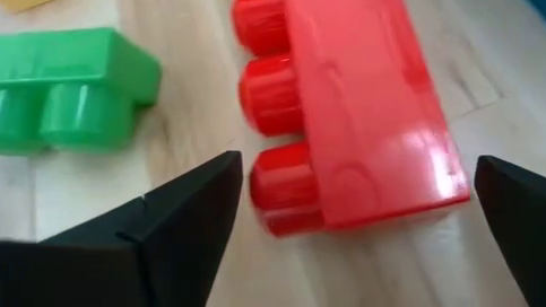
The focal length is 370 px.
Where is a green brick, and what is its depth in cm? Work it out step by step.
Position in the image: (60, 86)
Endpoints: (59, 32), (63, 148)
Size in pixels = √((63 - 59)² + (148 - 32)²) = 116 px
Actual size ≈ 4.0 cm
Distance = focal length × actual size / size in pixels = 370 × 4.0 / 116 = 12.8 cm
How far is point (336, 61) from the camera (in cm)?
10.7
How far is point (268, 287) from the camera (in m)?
0.115
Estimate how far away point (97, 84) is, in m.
0.122
